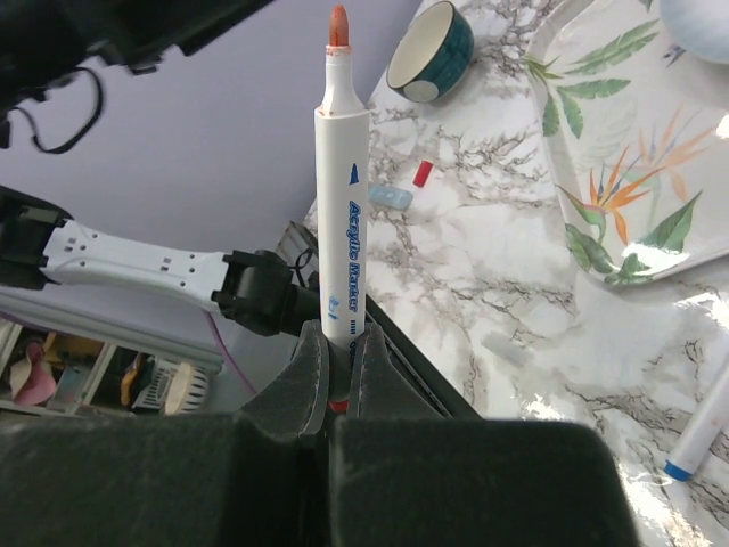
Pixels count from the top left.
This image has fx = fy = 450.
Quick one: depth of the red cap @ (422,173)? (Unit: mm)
~532mm
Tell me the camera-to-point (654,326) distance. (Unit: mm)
~275mm
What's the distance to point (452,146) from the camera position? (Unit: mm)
~512mm
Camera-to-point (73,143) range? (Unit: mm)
~644mm
